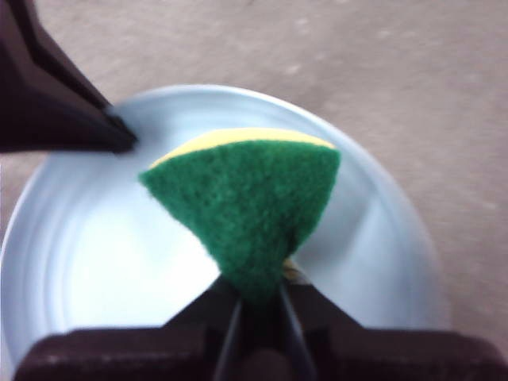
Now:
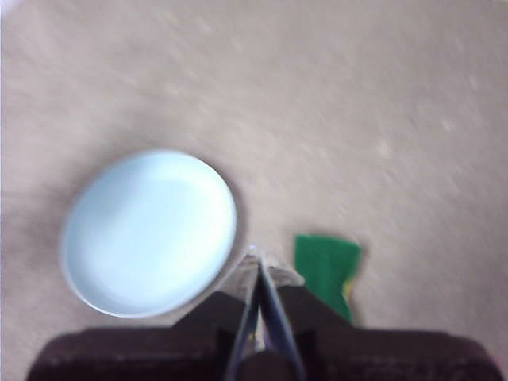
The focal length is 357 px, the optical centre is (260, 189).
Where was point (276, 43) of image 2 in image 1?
[427, 38]
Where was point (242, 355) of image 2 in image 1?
on the gripper
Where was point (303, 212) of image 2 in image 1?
[454, 282]
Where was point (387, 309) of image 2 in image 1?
out of view
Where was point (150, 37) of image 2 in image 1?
out of view
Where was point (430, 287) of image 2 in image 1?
out of view
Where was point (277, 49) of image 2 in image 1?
[427, 46]
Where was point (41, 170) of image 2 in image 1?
hidden
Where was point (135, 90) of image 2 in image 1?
[236, 57]
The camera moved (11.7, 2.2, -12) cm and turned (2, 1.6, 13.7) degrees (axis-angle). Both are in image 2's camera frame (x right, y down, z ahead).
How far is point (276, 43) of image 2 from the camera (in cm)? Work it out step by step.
In image 1: (427, 38)
Lens distortion: small
Corrected for the turn = (427, 38) rotated by (-2, -1.6, -13.7) degrees = (375, 21)
Disparity in x = 375 − 276 = 99 px
Pixels from centre = 375 − 260 = 115 px
Depth = (focal length × move right − pixels from centre × move ahead) ÷ disparity = (357 × 11.7 − 115 × (-12)) ÷ 99 = (4176.9 − (-1380)) ÷ 99 = 5556.9 ÷ 99 = 56.1 cm
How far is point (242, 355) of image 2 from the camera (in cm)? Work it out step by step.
In image 1: it moves with the camera, so can't triangulate
Estimated depth ≈ 8.5 cm
